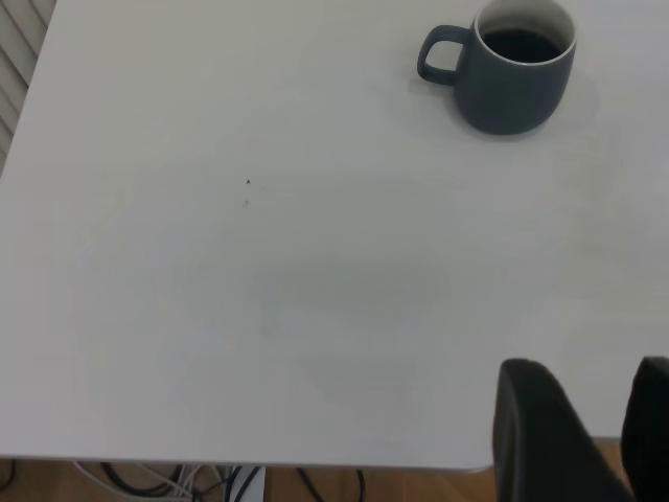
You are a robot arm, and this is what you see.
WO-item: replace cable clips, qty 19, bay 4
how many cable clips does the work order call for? It calls for 19 cable clips.
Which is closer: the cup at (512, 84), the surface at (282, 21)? The cup at (512, 84).
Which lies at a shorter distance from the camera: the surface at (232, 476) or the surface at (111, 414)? The surface at (111, 414).
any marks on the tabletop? A few small dark specks
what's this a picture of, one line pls A mostly bare white table with a dark mug on it, seen from above with black gripper fingers in the corner.
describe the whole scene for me A white tabletop fills most of the view, with a dark mug holding a dark liquid near the top right. Black gripper fingers show at the bottom right. Below the table edge, some cables lie on a brown floor.
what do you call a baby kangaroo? A joey
